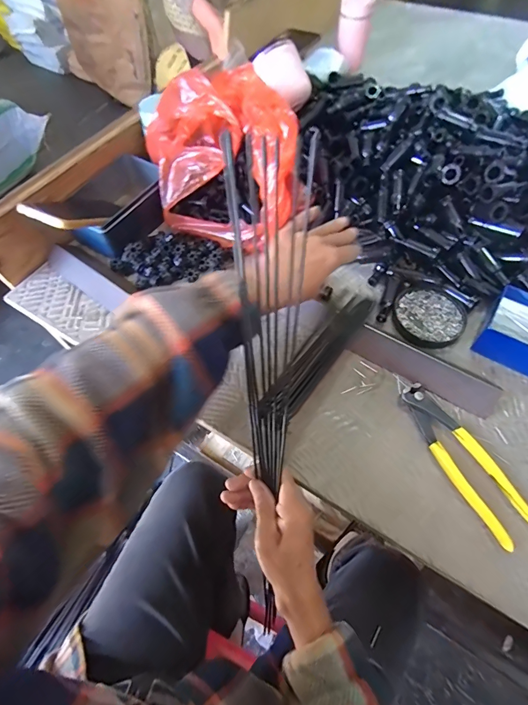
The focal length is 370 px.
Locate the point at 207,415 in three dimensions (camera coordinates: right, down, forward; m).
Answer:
(-0.062, 0.069, 0.409)

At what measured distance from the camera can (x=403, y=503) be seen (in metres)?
0.36

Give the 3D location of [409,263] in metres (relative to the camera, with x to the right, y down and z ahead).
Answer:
(0.206, -0.126, 0.528)

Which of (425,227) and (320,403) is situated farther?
(425,227)

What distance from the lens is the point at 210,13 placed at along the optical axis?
44.91 inches

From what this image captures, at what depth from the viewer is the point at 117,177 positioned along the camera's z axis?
23.37 inches

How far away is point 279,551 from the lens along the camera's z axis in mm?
335

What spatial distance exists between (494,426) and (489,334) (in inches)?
4.10

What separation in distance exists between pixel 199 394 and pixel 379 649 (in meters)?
0.37

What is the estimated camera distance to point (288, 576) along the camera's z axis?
333mm

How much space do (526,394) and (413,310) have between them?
154mm

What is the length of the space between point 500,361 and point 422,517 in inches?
8.26

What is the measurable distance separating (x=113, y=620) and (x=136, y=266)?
1.530ft

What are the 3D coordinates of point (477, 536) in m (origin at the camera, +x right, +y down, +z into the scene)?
(0.195, 0.168, 0.344)

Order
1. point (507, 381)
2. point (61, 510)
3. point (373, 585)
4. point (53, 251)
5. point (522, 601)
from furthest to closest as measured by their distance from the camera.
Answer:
point (53, 251)
point (373, 585)
point (507, 381)
point (522, 601)
point (61, 510)

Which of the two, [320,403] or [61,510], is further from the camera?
[320,403]

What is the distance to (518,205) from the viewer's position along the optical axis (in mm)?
484

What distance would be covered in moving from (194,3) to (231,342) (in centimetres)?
132.2

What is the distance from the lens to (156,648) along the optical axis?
1.571 feet

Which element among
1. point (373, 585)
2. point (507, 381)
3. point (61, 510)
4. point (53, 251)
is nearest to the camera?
point (61, 510)

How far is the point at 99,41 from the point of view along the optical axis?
213.2 centimetres

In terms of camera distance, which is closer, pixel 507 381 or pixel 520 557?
pixel 520 557

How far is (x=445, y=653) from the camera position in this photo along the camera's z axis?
92.7 cm
